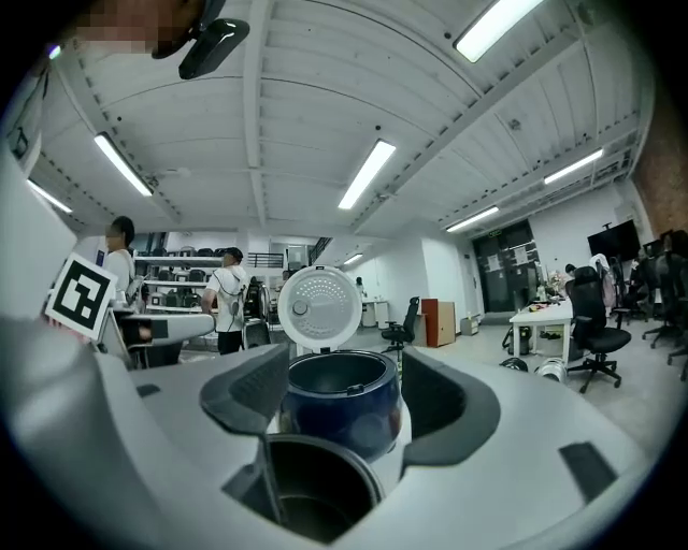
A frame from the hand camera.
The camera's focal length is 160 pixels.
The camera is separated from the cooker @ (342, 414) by 0.7 ft.
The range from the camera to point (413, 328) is 9.0 ft.
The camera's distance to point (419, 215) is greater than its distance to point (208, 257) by 3.5 ft.
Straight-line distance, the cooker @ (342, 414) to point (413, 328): 9.7 ft.
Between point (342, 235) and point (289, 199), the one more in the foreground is point (289, 199).
